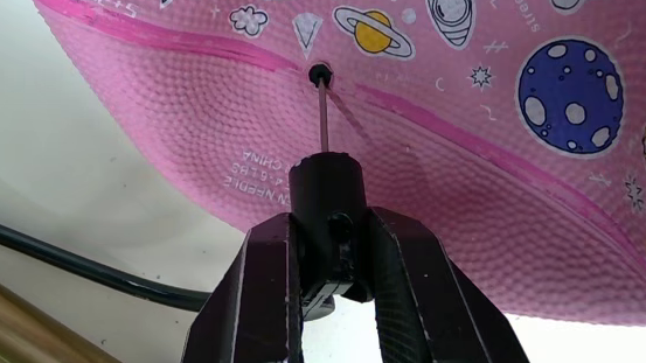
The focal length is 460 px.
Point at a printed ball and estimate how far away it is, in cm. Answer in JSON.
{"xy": [571, 93], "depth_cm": 8.8}
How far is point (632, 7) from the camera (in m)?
0.077
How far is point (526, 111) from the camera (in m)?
0.093
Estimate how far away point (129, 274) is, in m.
0.182
